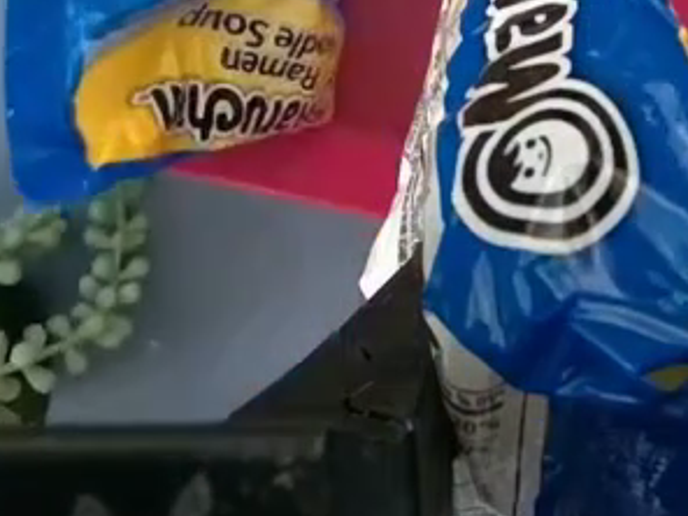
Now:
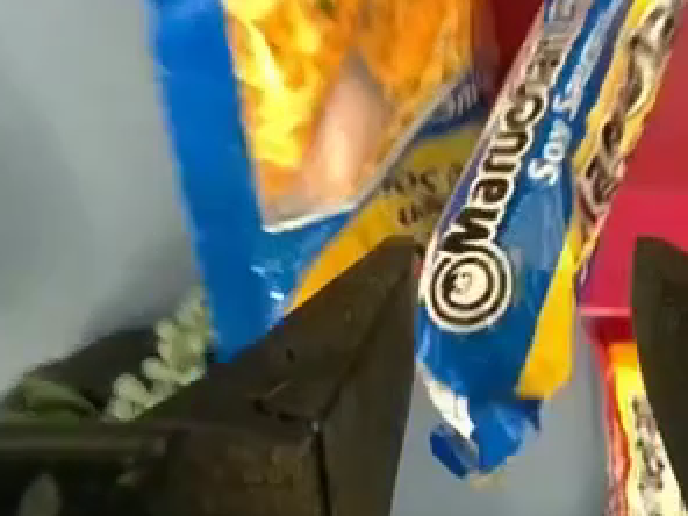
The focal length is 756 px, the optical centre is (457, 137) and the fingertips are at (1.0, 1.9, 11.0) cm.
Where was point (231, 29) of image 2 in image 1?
out of view
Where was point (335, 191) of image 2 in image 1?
out of view
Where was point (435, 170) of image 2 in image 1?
[267, 22]
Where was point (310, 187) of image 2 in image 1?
out of view
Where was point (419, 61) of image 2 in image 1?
out of view
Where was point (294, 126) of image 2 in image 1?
out of view
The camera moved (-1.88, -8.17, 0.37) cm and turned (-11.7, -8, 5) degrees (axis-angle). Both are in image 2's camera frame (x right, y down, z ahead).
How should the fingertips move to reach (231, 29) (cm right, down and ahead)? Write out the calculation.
Match in image 1: out of view, so can't triangulate
Depth ~ 13.7 cm
Right of the camera = (x - centre x) * depth / focal length = (231 - 457) * 13.7 / 756 = -4.1 cm
Down from the camera = (y - centre y) * depth / focal length = (29 - 137) * 13.7 / 756 = -2.0 cm
Offset = (right, down, depth) - fingertips = (-4.1, -2.0, 13.7) - (1.0, 1.9, 11.0) = (-5.1, -3.9, 2.7) cm
Would closing now pinch that exact spot? no
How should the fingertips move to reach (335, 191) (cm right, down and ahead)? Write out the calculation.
Match in image 1: out of view, so can't triangulate
Depth ~ 15.8 cm
Right of the camera = (x - centre x) * depth / focal length = (335 - 457) * 15.8 / 756 = -2.5 cm
Down from the camera = (y - centre y) * depth / focal length = (191 - 137) * 15.8 / 756 = 1.1 cm
Offset = (right, down, depth) - fingertips = (-2.5, 1.1, 15.8) - (1.0, 1.9, 11.0) = (-3.5, -0.8, 4.8) cm
Would closing now pinch that exact spot? no
